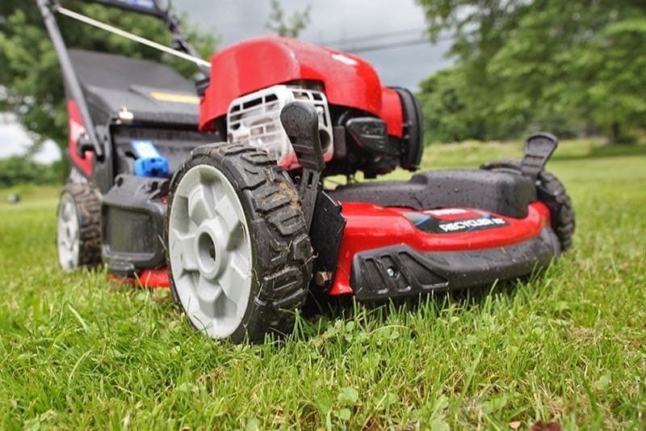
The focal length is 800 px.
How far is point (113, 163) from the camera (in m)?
1.783
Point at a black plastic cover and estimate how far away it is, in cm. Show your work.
Position in the image: (445, 268)
Edges: (350, 280), (558, 251)
Size in the image = √((558 − 350)² + (280 − 251)²) = 210 px
Actual size ≈ 30.9 cm
Depth = focal length × actual size ÷ size in the image = 800 × 30.9 ÷ 210 = 117.7 cm
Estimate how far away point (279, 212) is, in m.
1.084
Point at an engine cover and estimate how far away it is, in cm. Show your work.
Position in the image: (268, 125)
Edges: (227, 117), (331, 127)
Size in the image = √((331 − 227)² + (127 − 117)²) = 104 px
Actual size ≈ 17.6 cm
Depth = focal length × actual size ÷ size in the image = 800 × 17.6 ÷ 104 = 135.4 cm
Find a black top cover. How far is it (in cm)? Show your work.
Position in the image: (448, 192)
Edges: (327, 192), (535, 192)
Size in the image = 535 − 327 = 208 px
Actual size ≈ 37.5 cm
Depth = focal length × actual size ÷ size in the image = 800 × 37.5 ÷ 208 = 144.2 cm
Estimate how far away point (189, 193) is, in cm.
124.3
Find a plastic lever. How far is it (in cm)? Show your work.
Position in the image: (304, 152)
Edges: (298, 102), (311, 225)
Size in the image = √((311 − 298)² + (225 − 102)²) = 124 px
Actual size ≈ 17.5 cm
Depth = focal length × actual size ÷ size in the image = 800 × 17.5 ÷ 124 = 112.9 cm
